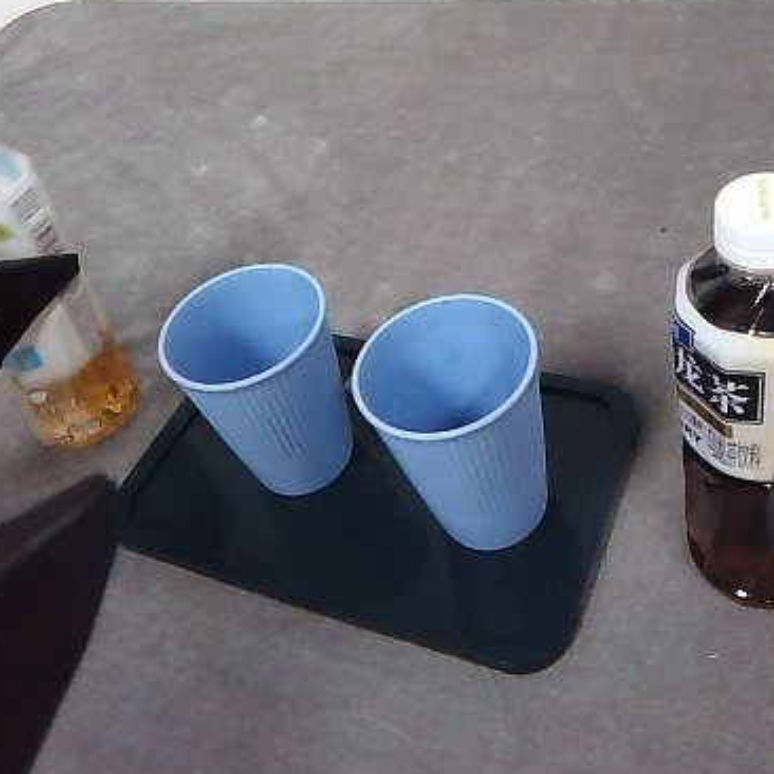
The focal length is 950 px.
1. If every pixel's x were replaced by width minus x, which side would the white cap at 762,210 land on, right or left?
Left.
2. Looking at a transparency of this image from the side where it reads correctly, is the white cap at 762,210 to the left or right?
Right.
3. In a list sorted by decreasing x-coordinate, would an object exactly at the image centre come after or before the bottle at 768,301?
After.
